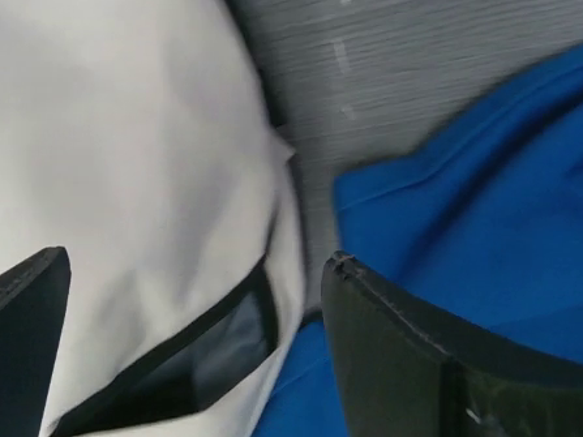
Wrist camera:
> depth of the surface at 13,88
Use cm.
about 21.8 cm
> the surface at 372,99 or the surface at 16,55 nearer to camera
the surface at 16,55
> Which is farther out, the surface at 420,368 or the surface at 342,157?
the surface at 342,157
> Next, the distance between the surface at 372,99 and the surface at 573,132. Use cm.
about 8.1 cm
